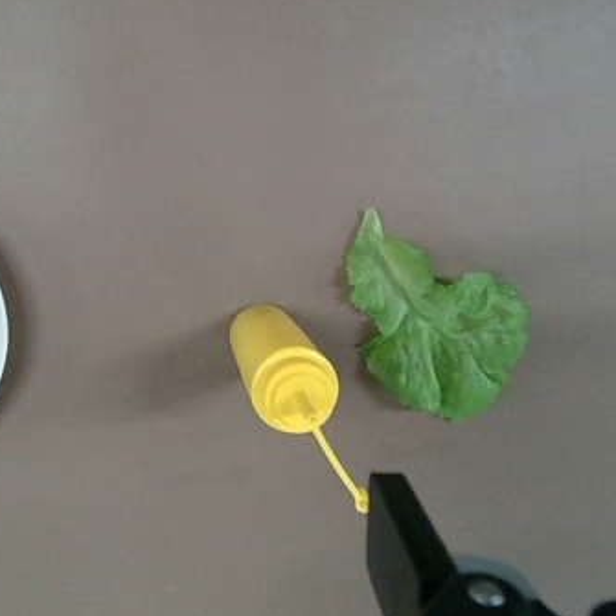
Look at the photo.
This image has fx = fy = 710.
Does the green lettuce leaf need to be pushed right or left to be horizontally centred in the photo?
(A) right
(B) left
(B)
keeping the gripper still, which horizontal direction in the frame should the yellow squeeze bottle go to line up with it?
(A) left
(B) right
(A)
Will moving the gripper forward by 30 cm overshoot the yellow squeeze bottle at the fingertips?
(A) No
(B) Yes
(B)
